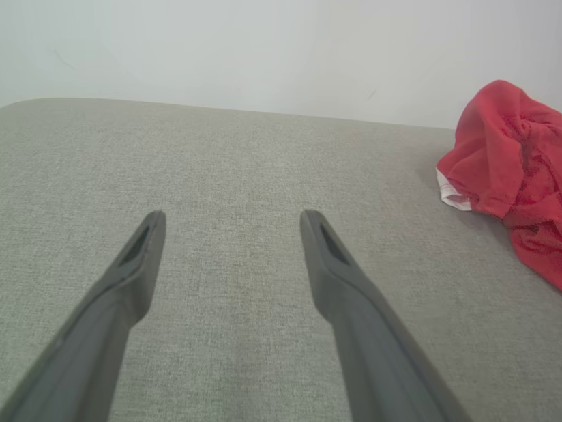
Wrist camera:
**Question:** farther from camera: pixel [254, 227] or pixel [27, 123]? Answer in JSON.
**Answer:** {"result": "pixel [27, 123]"}

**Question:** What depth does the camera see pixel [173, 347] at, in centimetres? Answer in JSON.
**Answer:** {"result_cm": 17.9}

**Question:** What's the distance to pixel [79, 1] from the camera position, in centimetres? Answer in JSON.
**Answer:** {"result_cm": 49.2}

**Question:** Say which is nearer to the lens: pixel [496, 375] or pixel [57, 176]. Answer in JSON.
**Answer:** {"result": "pixel [496, 375]"}

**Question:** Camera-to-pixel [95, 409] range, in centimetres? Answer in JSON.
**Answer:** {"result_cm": 5.8}

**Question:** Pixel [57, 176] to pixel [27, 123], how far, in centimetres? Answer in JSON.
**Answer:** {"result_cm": 15.2}

